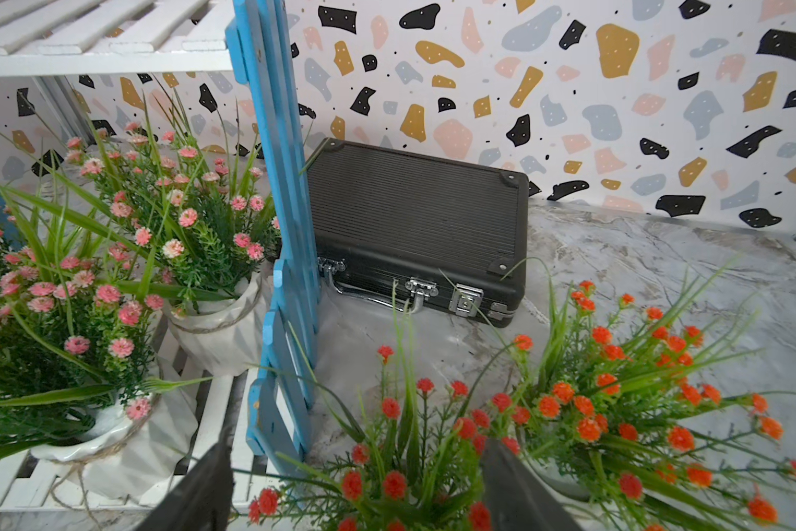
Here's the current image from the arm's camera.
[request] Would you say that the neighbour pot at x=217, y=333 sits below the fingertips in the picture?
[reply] no
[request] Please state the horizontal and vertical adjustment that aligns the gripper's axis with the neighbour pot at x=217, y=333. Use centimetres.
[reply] left: 11.5, down: 8.8
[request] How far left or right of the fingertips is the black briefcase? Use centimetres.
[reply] right: 6.7
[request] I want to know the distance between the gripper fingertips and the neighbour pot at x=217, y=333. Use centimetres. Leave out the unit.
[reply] 22.0
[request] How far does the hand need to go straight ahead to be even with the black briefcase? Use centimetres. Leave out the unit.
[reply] 31.4
